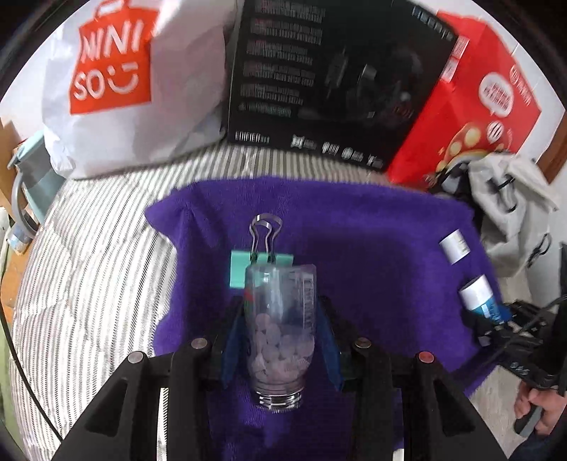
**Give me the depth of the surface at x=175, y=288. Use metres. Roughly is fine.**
Close to 0.11 metres.

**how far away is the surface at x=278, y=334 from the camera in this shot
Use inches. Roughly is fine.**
About 3 inches.

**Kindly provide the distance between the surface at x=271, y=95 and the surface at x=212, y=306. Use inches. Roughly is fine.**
8 inches

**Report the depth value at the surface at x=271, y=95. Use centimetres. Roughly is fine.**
18 centimetres.

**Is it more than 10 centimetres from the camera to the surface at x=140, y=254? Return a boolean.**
true

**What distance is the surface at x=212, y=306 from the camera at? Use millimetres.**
Roughly 128 millimetres.

